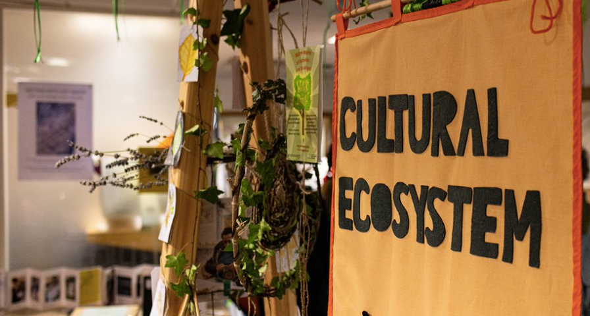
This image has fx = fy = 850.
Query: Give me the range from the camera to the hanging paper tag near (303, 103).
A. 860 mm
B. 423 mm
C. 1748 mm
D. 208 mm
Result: C. 1748 mm
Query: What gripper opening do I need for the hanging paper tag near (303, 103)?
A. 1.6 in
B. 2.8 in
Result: B. 2.8 in
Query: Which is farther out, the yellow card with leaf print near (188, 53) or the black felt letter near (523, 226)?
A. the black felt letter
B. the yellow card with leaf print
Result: B. the yellow card with leaf print
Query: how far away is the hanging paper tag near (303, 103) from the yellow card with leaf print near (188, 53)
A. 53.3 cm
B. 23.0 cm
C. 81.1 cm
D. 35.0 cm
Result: D. 35.0 cm
